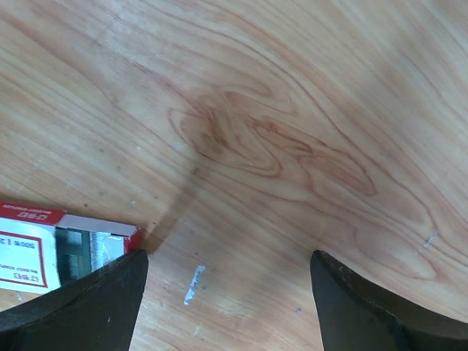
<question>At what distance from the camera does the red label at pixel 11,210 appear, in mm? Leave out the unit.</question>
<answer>141</answer>
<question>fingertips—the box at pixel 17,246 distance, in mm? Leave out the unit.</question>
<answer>86</answer>
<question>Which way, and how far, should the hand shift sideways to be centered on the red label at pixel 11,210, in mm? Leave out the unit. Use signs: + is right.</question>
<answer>-88</answer>
